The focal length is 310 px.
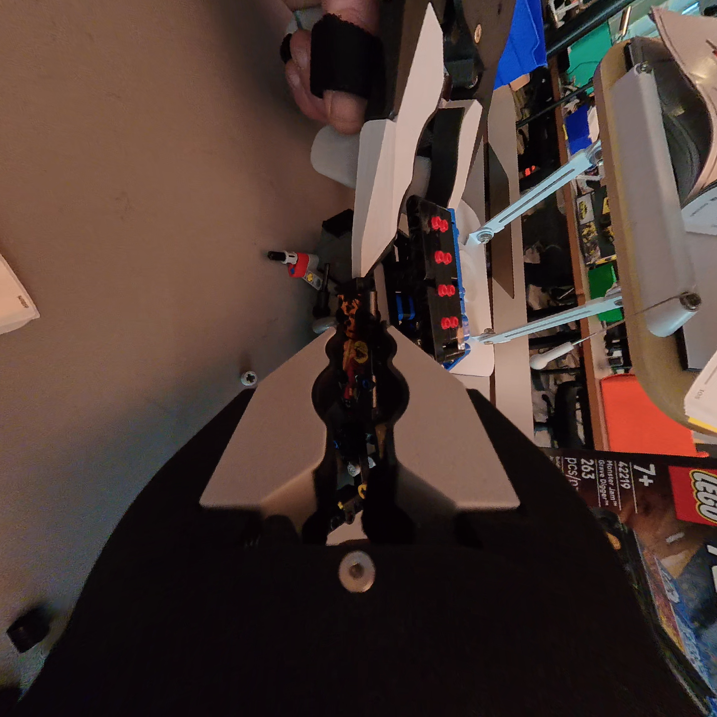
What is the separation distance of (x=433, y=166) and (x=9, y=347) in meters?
0.207

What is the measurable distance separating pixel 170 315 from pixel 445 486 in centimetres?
13.8

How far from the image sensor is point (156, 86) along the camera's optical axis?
0.494 ft

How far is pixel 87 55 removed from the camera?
5.20 inches

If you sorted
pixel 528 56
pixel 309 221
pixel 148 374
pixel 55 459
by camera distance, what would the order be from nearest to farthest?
1. pixel 55 459
2. pixel 148 374
3. pixel 309 221
4. pixel 528 56

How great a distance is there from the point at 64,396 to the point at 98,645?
10.2 cm

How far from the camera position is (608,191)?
9.46 inches

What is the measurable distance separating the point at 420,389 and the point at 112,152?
0.164m

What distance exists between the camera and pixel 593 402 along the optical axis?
1358mm

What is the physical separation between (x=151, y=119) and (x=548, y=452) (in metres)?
0.313

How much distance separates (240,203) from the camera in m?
0.175

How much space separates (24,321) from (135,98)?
0.113m

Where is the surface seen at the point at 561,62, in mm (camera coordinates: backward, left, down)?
(-1869, -1235, -1796)

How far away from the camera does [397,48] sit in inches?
4.35

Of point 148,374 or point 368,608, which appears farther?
point 148,374

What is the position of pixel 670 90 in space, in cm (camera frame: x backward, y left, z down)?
(-22.4, -22.8, -19.6)

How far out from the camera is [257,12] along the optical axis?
0.200 m

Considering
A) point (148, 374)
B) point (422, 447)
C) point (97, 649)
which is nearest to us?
point (97, 649)

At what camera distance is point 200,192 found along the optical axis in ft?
0.524

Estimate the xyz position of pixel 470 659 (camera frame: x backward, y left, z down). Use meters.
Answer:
(-0.041, -0.015, 0.040)

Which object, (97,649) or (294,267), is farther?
(294,267)

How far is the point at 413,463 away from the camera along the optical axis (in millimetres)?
71

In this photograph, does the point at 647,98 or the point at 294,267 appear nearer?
the point at 294,267
